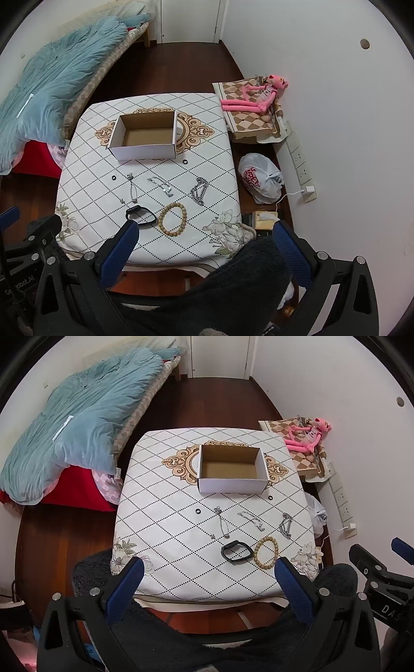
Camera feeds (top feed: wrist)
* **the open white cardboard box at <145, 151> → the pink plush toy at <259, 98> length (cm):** 74.3
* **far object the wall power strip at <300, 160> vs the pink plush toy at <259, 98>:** pink plush toy
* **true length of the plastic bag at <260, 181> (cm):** 31.7
